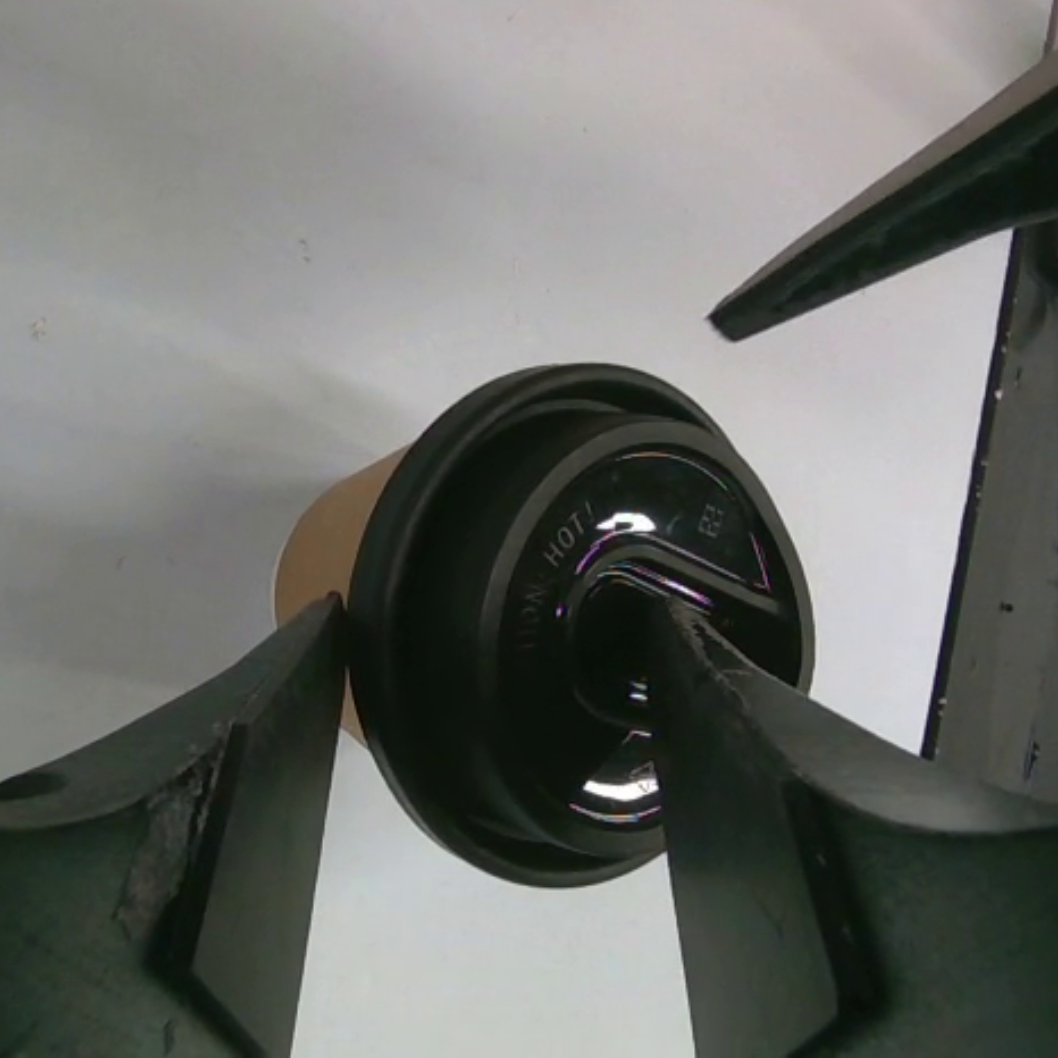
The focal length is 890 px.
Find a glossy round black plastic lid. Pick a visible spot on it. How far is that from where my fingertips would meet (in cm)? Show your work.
Where the fingertips would meet: pixel (492, 625), depth ≈ 14.9 cm
Glossy round black plastic lid: pixel (573, 496), depth ≈ 13.3 cm
Forward = object depth − fingertip depth = 13.3 − 14.9 = -1.6 cm
Right of the fingertips ≈ 1.2 cm
Down from the fingertips ≈ -2.1 cm
Straight-line distance = √(forward² + right² + down²) = √((-1.6)² + 1.2² + (-2.1)²) = 2.9 cm
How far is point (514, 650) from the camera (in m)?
0.13
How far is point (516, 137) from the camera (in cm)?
25.4
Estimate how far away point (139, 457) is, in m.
0.20
